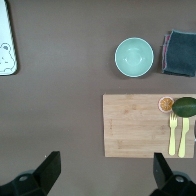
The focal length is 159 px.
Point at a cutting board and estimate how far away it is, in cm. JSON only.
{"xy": [150, 124], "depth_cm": 56.7}
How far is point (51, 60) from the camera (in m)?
0.566
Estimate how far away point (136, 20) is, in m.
0.527
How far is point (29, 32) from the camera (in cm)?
55.5
